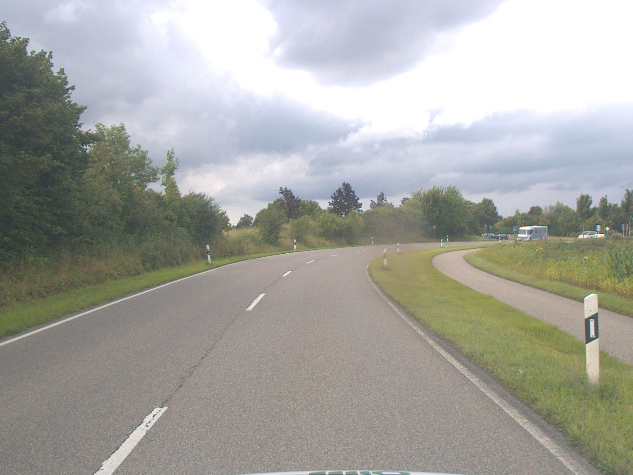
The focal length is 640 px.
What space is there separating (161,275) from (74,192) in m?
5.12

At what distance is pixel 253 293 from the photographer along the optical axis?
59.2 feet

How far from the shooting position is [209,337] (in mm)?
10112

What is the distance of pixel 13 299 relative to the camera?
15733 mm

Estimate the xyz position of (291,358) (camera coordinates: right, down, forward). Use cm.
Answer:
(-33, 151, 839)

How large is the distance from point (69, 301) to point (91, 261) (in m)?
9.23

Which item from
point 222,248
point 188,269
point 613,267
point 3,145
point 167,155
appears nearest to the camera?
point 3,145

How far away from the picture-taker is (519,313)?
1493 centimetres

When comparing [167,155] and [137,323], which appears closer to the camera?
[137,323]

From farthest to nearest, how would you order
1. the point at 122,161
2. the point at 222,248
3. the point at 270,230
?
1. the point at 270,230
2. the point at 222,248
3. the point at 122,161

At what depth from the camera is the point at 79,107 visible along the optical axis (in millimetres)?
20347

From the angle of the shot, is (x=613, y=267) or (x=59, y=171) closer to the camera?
(x=59, y=171)

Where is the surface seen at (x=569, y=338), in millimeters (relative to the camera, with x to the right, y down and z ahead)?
(4476, 1704, 11251)

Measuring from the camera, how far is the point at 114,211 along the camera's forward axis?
27.4 meters

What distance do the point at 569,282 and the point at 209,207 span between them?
75.6 feet

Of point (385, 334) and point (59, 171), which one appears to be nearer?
point (385, 334)

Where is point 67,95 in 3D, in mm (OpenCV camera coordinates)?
(-8182, -4437, 21080)

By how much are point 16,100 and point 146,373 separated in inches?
527

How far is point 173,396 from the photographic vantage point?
6.35 m

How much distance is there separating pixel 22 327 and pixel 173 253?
20381mm

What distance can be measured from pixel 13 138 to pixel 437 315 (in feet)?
38.9

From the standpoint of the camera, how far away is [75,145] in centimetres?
2136

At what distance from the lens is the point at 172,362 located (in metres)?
8.04
